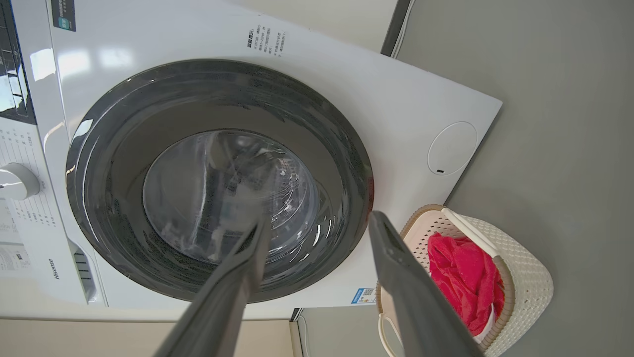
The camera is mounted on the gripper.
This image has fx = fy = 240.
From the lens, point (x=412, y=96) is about 0.407 m away.
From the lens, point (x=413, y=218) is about 0.469 m away.
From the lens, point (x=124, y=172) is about 0.344 m away.
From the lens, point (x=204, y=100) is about 0.318 m away.
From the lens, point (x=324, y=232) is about 0.471 m away.
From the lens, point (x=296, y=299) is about 0.593 m away.
